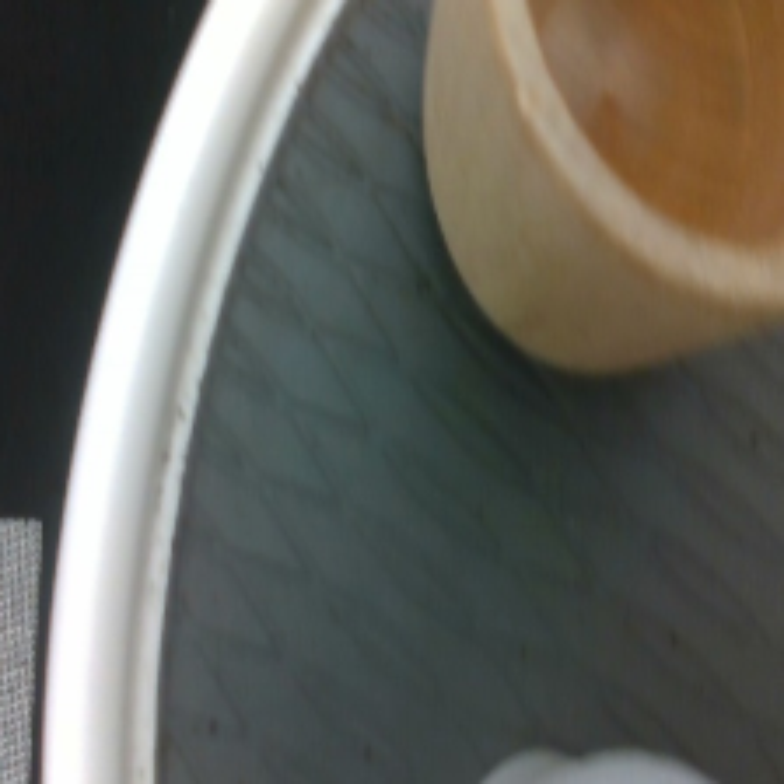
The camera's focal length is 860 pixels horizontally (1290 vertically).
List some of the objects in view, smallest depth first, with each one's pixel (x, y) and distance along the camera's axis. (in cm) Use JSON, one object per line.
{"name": "wooden cup", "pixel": [460, 75], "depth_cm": 10.9}
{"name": "white plastic object", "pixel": [232, 99], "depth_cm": 14.5}
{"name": "gray woven fabric", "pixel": [19, 540], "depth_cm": 31.8}

